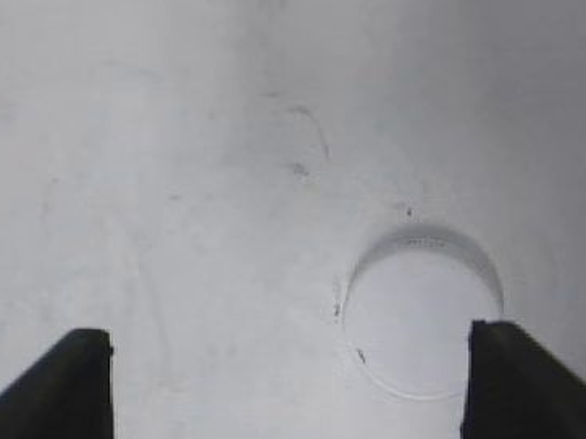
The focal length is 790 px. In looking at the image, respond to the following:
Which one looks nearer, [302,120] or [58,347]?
[58,347]

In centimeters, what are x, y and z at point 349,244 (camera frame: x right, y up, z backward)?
(1.5, -0.6, -20.3)

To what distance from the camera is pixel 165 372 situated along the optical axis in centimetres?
22.1

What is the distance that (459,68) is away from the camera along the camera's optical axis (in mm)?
189

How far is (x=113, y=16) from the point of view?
203 mm

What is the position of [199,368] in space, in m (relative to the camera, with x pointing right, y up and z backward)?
(-0.026, -0.041, -0.219)

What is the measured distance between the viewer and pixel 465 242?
19.7 cm

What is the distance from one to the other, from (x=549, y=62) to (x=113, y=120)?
0.110 meters

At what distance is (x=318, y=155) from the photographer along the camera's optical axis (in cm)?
20.0

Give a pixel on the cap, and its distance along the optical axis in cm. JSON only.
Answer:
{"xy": [422, 309], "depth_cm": 20.2}

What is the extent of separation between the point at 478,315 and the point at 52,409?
130 mm

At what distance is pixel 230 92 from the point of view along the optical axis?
0.201 m

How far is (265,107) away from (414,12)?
43mm

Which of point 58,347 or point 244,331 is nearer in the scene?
point 58,347

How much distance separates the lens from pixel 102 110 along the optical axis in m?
0.209

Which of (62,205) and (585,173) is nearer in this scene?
(585,173)

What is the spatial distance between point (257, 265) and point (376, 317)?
0.034m

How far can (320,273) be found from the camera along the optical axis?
206mm
